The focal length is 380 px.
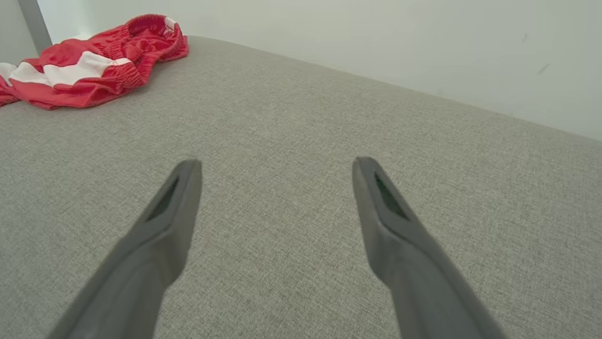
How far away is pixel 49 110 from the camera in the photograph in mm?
375

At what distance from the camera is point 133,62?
0.415 meters

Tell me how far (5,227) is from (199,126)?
0.164m

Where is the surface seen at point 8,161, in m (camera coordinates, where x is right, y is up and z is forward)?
(-0.254, 0.007, 0.312)

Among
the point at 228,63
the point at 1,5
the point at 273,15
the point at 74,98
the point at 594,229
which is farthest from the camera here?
the point at 1,5

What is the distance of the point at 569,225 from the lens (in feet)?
0.802

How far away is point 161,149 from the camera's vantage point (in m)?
0.309

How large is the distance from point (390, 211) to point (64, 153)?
1.052 feet

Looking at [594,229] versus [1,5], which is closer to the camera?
[594,229]

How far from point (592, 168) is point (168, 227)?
0.334 meters

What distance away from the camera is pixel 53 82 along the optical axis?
1.293 feet

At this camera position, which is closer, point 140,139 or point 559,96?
point 140,139

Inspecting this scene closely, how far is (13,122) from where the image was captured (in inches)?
14.29

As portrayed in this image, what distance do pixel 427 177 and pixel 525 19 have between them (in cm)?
34.8

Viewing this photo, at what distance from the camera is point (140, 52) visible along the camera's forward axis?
1.387 ft

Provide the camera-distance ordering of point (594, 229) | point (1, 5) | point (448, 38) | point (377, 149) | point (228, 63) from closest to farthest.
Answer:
point (594, 229)
point (377, 149)
point (228, 63)
point (448, 38)
point (1, 5)

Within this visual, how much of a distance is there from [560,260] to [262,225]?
0.179 m

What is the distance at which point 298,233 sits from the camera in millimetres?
238

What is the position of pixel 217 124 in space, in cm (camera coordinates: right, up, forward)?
(-7.6, 4.2, 33.8)

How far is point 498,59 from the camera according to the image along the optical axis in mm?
522

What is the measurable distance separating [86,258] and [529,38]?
55.5 centimetres

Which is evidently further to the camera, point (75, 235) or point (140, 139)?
point (140, 139)

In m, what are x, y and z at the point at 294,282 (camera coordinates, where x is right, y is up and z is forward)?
(-0.004, -0.063, 0.213)
